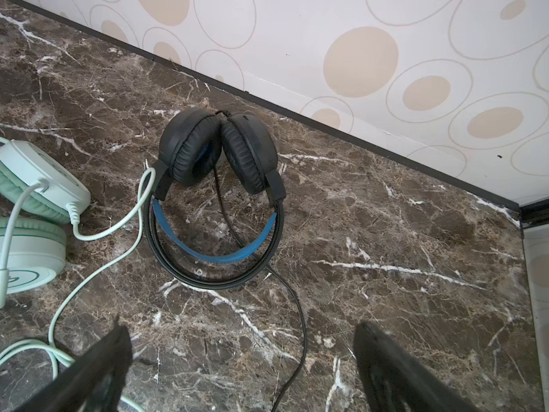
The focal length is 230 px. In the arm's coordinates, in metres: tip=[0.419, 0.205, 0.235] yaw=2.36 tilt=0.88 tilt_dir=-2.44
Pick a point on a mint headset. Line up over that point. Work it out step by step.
Mint headset: pixel (4, 250)
Going straight down, the gripper lands at: (222, 318)
Offset right in the image: about -0.199 m
Offset up in the image: about 0.056 m
Image right, in the arm's axes = (cos(yaw), sin(yaw)) = (cos(2.36), sin(2.36)) = (-0.710, 0.704)
Image up, in the arm's axes = (-sin(yaw), cos(yaw)) = (-0.704, -0.710)
Move = offset right * image right + offset up * image up = -0.199 * (-0.710, 0.704) + 0.056 * (-0.704, -0.710) = (0.102, -0.180) m
Target = tip + move = (0.419, 0.205) + (0.102, -0.180) = (0.521, 0.025) m
Distance to move = sqrt(0.102^2 + (-0.180)^2) = 0.207 m
Lined up to begin with (within 0.02 m)? 0.207 >= 0.02, so no
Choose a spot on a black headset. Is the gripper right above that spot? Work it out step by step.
Black headset: pixel (190, 149)
Going straight down, the gripper lands at: (222, 318)
Offset right in the image: about -0.047 m
Offset up in the image: about 0.171 m
Image right, in the arm's axes = (cos(yaw), sin(yaw)) = (cos(2.36), sin(2.36)) = (-0.710, 0.704)
Image up, in the arm's axes = (-sin(yaw), cos(yaw)) = (-0.704, -0.710)
Move = offset right * image right + offset up * image up = -0.047 * (-0.710, 0.704) + 0.171 * (-0.704, -0.710) = (-0.087, -0.154) m
Target = tip + move = (0.419, 0.205) + (-0.087, -0.154) = (0.332, 0.051) m
Distance to move = sqrt((-0.087)^2 + (-0.154)^2) = 0.177 m
Lined up (within 0.02 m)? 0.177 >= 0.02, so no
